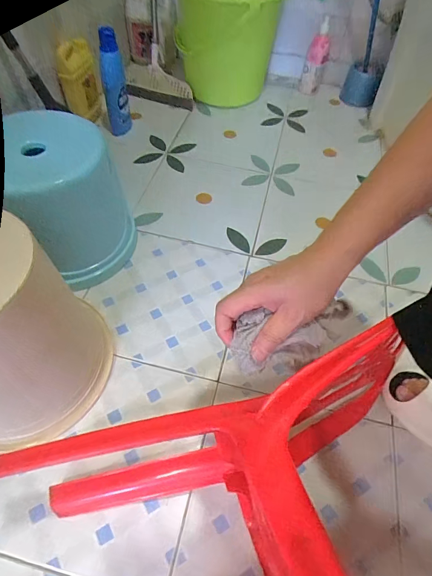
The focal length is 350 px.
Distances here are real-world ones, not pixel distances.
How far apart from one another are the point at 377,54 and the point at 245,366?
126.5 centimetres

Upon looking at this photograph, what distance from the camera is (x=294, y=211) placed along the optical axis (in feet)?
2.993

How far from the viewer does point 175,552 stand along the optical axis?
46.8 cm

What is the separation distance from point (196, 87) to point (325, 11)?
0.651 metres

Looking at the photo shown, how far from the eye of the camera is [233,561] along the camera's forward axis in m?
0.468

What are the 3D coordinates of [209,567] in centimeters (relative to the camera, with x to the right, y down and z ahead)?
(-0.9, 37.1, 45.9)

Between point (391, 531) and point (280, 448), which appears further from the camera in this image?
point (391, 531)

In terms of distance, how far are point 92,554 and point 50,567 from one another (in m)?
0.053

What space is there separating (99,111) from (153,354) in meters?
0.762

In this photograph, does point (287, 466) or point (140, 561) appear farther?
point (140, 561)

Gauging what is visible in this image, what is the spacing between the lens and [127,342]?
0.641 m

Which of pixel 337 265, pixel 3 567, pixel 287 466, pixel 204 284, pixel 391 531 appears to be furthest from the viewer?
pixel 204 284

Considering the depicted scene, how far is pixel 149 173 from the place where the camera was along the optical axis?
0.960m

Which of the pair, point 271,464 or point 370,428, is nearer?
point 271,464

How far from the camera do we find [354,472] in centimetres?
54.1

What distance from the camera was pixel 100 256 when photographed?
719 mm

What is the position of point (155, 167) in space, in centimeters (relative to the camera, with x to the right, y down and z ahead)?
(-16.7, -32.9, 95.0)

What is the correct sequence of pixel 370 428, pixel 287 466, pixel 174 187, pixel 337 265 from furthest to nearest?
pixel 174 187, pixel 370 428, pixel 337 265, pixel 287 466

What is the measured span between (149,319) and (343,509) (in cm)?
44.3

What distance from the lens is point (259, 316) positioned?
0.339 m

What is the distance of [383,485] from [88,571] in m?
0.437

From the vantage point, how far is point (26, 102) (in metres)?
0.887

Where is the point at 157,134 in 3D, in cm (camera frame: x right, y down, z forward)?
(-18.5, -48.2, 109.0)
